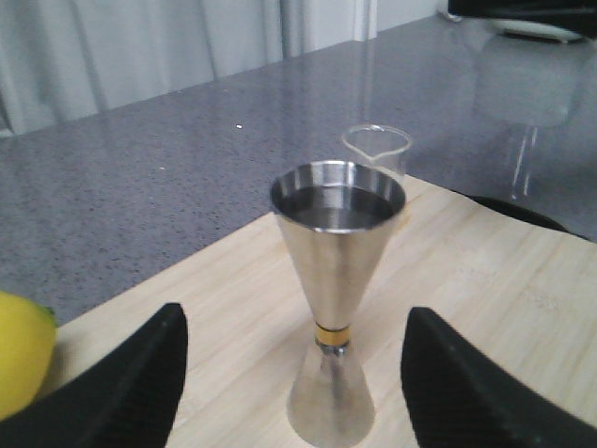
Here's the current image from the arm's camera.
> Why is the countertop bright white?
It isn't; it's dark grey and speckled.
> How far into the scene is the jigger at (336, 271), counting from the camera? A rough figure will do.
about 16 cm
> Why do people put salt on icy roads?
Salt lowers the freezing point of water, which helps the ice melt.
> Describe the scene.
A shiny metal double-ended jigger stands upright on a light wooden board, between two dark gripper fingers. A yellow object is partly visible at the left, and a small clear glass vessel with a spout is behind the jigger. The board rests on a dark speckled counter, with other glassware and dark items toward the upper right.
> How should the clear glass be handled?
Grip it gently and set it down softly, since glass can crack or break.
